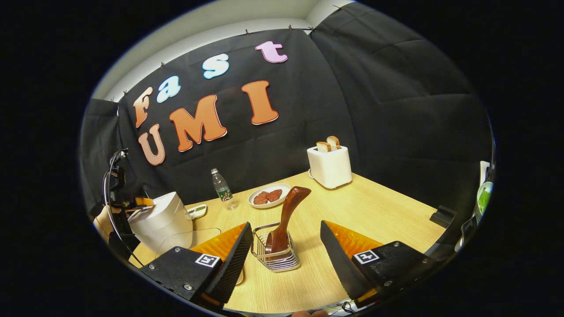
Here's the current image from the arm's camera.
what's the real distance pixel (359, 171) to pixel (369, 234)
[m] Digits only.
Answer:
0.670
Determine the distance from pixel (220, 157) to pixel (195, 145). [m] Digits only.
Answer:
0.181
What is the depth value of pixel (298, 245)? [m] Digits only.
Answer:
0.289
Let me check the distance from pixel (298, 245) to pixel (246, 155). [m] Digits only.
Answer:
0.614
